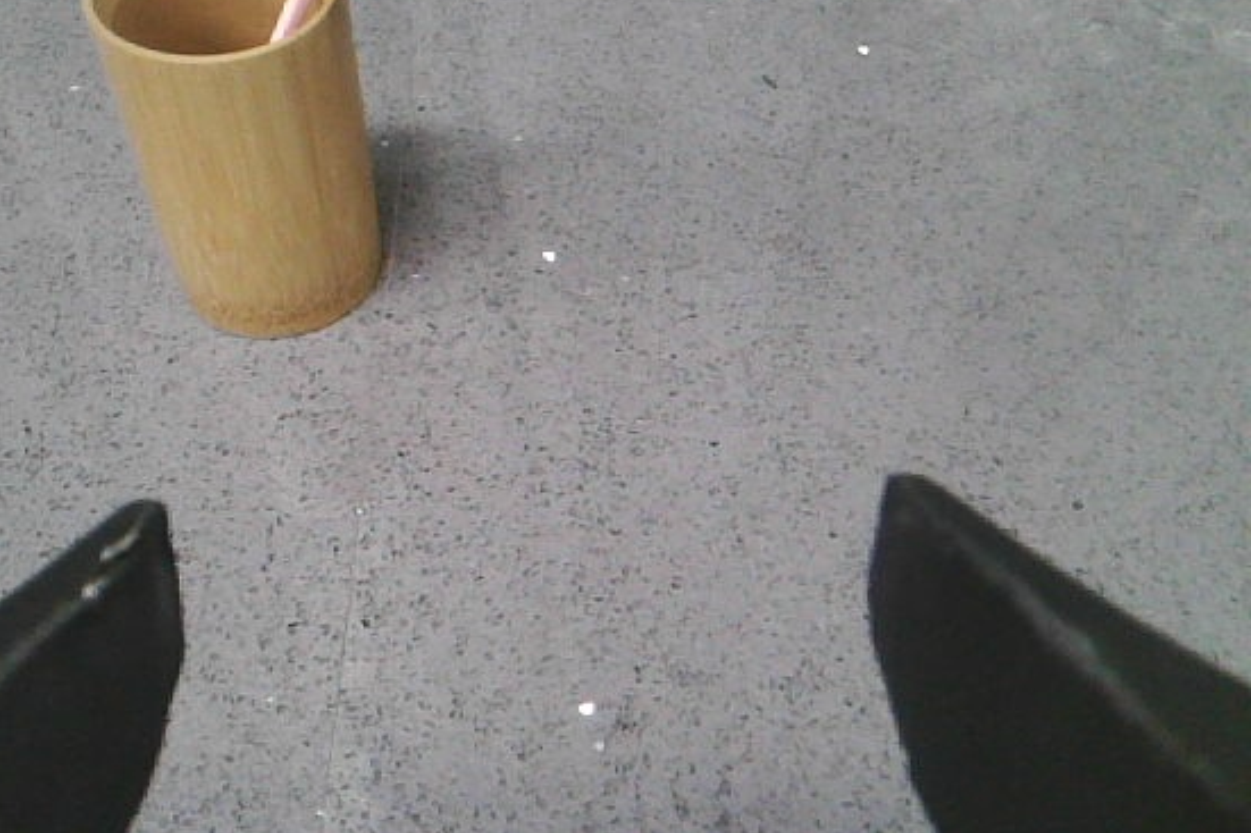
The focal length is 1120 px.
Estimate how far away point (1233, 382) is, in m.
0.401
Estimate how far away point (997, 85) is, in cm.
51.8
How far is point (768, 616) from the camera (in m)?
0.340
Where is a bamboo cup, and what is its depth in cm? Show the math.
Pixel: (244, 123)
Endpoints: (138, 160), (357, 84)
Apparent size = sqrt((357 - 138)^2 + (160 - 84)^2) = 232 px
Physical size ≈ 7.3 cm
Depth = focal length * physical size / apparent size = 1120 * 7.3 / 232 = 35.2 cm
